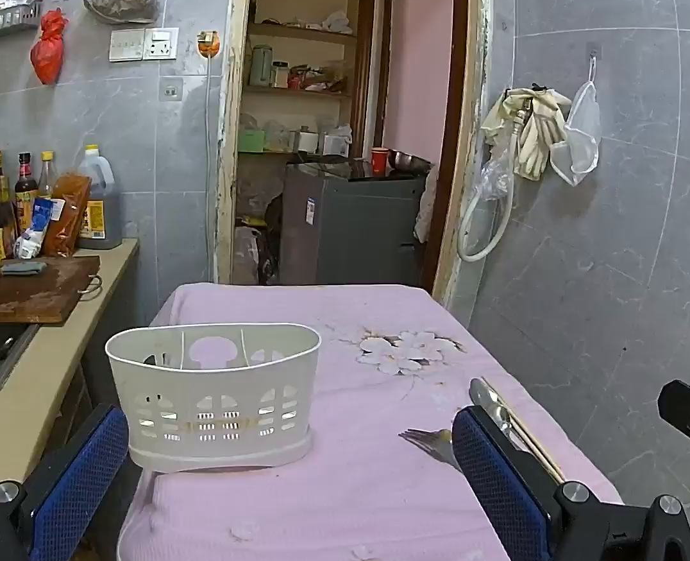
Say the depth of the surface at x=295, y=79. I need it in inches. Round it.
I'd estimate 82 in.

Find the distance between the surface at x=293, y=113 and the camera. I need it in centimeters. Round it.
It's about 222 cm away.

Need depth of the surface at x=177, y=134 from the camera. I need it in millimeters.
It's roughly 863 mm from the lens.

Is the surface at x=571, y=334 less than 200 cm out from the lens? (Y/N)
Y

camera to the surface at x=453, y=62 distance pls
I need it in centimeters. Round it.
Roughly 112 cm from the viewpoint.

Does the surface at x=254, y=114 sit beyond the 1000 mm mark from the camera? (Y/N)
Y

